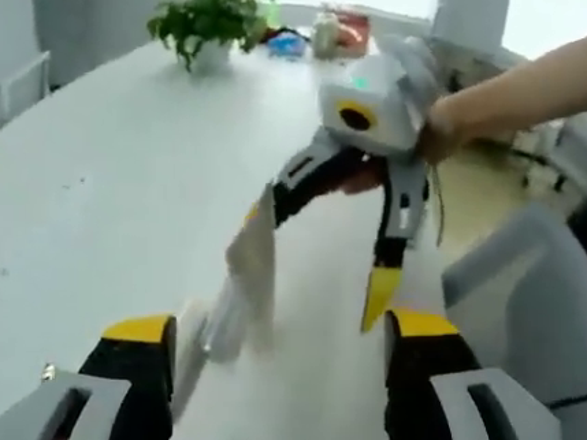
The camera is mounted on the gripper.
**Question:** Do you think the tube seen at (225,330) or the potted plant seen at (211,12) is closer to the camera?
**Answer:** the tube

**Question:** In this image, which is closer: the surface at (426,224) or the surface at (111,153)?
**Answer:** the surface at (426,224)

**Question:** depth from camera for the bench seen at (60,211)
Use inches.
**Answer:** around 14.4 inches

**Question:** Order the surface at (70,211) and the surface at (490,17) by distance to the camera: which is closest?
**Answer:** the surface at (70,211)

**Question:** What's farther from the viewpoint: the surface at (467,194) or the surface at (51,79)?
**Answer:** the surface at (51,79)

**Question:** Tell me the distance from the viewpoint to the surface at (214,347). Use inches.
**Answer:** around 10.1 inches

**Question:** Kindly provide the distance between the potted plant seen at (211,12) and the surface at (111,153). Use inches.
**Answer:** around 19.8 inches

